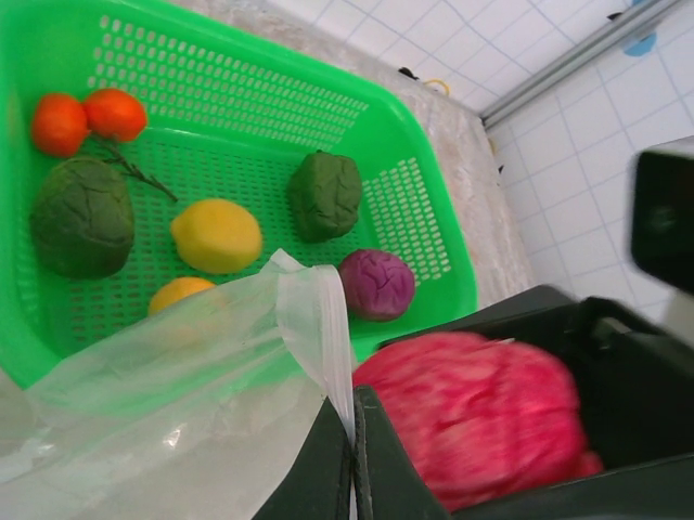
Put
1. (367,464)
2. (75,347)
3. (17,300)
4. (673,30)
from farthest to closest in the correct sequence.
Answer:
(673,30)
(75,347)
(17,300)
(367,464)

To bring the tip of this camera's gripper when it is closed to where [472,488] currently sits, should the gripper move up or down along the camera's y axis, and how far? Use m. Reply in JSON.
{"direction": "down", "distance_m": 0.017}

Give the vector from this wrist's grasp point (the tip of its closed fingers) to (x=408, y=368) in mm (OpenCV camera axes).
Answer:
(16, -3, 21)

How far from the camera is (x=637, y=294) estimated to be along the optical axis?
68.1 cm

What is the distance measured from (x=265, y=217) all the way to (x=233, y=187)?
0.039m

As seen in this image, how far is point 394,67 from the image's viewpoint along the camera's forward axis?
0.720 meters

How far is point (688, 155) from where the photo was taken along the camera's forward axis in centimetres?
11.4

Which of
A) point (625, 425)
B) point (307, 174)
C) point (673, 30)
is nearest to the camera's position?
point (625, 425)

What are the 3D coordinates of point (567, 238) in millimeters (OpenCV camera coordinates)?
(404, -42, 769)

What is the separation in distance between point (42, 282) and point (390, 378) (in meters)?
0.249

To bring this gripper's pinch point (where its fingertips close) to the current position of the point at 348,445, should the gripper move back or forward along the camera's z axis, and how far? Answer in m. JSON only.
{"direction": "back", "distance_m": 0.023}

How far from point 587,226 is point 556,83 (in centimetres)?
27.8

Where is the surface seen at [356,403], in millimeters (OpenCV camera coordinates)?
(2, 28, 83)

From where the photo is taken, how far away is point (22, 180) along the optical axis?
0.780ft

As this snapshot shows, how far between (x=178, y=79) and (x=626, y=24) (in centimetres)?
74.1

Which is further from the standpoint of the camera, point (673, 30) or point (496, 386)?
point (673, 30)

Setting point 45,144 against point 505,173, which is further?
point 505,173

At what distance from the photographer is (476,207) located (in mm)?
688

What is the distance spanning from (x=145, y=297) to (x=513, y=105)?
79.2 centimetres

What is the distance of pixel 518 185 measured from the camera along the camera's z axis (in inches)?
33.33

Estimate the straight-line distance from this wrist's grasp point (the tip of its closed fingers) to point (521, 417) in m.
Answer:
0.044

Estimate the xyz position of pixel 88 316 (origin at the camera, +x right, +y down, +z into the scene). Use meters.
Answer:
(-0.168, 0.036, 0.275)

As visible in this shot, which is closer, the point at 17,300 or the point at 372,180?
the point at 17,300

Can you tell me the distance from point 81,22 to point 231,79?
111 mm

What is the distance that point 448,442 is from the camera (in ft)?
0.324

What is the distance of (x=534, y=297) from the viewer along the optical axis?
0.158 m

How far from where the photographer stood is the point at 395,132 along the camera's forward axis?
0.456m
